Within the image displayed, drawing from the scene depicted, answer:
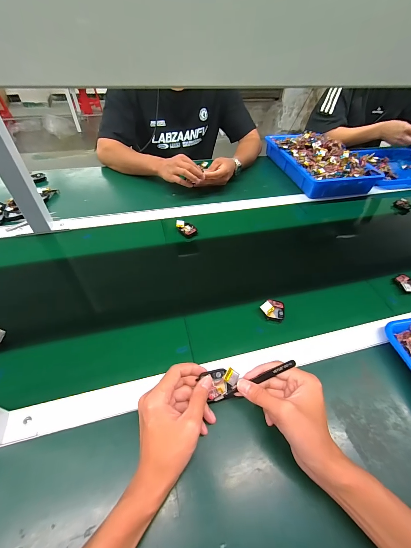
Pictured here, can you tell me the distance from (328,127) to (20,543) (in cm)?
135.7

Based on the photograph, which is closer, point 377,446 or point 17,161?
point 377,446

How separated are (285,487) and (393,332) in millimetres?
304

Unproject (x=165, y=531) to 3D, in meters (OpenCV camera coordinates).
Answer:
(-0.045, 0.285, 0.269)

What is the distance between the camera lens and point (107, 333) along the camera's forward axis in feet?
1.435

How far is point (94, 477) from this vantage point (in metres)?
0.294

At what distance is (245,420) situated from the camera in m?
0.345

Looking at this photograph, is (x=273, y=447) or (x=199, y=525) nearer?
(x=199, y=525)

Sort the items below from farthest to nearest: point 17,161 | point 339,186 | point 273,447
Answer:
point 339,186 → point 17,161 → point 273,447

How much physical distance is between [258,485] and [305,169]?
74.9 cm

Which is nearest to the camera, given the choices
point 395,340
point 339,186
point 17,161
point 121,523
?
point 121,523

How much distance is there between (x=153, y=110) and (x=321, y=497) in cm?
102.4

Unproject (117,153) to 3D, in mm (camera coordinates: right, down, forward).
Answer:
(-275, -378, 760)

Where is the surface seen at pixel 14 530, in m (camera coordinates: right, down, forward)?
(-0.207, 0.277, 0.262)

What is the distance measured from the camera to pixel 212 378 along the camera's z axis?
33.7 cm

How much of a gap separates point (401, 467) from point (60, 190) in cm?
93.7

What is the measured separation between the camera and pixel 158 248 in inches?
41.39

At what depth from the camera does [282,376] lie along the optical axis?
32.6cm

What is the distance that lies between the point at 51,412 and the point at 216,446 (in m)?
0.232

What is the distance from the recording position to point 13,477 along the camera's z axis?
287 millimetres

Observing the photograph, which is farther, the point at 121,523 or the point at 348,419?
the point at 348,419

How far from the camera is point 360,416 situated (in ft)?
1.159

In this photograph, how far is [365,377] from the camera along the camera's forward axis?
391mm
